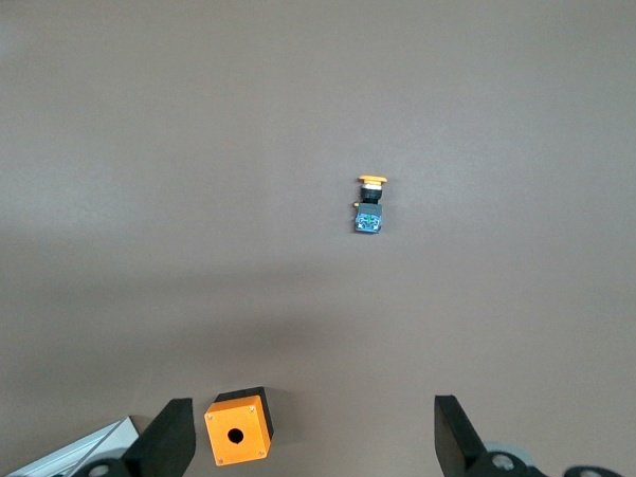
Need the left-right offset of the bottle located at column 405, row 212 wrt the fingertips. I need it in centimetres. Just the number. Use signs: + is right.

Not in frame.

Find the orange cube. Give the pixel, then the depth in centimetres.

column 236, row 426, 55.3 cm

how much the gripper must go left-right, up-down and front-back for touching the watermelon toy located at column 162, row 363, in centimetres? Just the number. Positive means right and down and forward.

No watermelon toy in this image.

